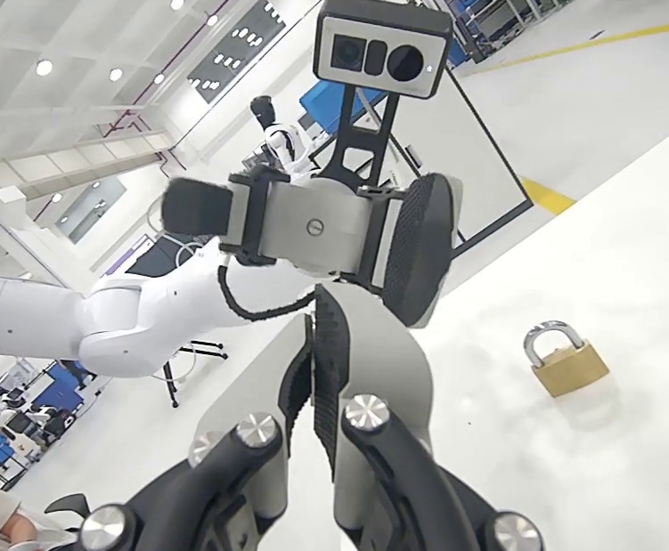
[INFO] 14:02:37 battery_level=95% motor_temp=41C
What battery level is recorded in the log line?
95%
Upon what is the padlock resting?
The padlock is resting on a white surface.
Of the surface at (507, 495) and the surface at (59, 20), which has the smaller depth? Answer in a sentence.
Pretty sure it's the surface at (507, 495).
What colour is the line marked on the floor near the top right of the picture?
The line on the floor is yellow.
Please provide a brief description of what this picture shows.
The picture shows robotic grippers and a white robot arm above a white surface with a brass padlock on it, in a bright indoor workspace.
